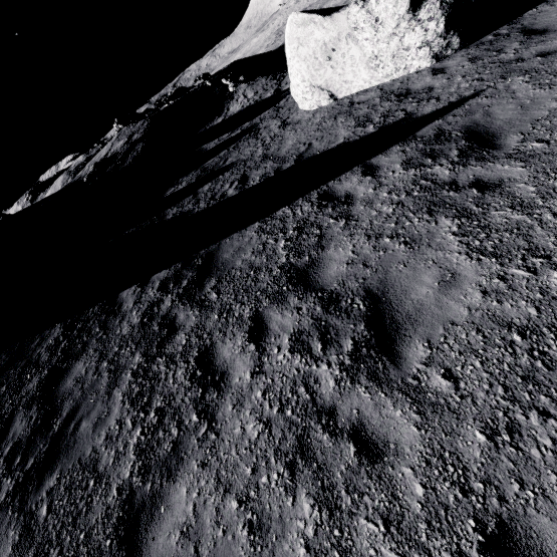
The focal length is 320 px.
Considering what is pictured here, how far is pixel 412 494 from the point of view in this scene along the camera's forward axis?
3.01 meters

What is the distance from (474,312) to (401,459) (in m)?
1.80

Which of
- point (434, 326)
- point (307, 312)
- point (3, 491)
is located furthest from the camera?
point (3, 491)

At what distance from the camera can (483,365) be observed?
11.2 ft

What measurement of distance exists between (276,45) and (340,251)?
174 feet

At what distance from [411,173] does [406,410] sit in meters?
4.33

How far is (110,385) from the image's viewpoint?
592 centimetres

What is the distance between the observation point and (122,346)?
6542 mm

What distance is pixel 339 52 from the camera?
9.28 metres

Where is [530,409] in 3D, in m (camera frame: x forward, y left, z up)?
(3.01, -2.23, -1.16)

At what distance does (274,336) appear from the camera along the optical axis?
4952 millimetres

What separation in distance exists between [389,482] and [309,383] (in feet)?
4.41

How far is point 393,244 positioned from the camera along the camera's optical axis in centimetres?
505

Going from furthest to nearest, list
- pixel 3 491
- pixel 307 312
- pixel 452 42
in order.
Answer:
pixel 452 42
pixel 3 491
pixel 307 312

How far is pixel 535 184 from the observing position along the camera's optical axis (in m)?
4.55

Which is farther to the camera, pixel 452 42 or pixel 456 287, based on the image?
pixel 452 42

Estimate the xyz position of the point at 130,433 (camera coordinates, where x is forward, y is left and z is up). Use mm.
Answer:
(4994, 2306, -2397)

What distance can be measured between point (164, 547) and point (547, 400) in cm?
422

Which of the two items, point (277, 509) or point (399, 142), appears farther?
point (399, 142)

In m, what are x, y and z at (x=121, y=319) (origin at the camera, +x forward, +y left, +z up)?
(7.22, 3.59, -0.93)

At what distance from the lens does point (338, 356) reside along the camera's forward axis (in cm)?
423

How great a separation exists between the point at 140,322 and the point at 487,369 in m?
6.16

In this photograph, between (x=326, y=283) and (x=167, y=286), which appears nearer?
(x=326, y=283)
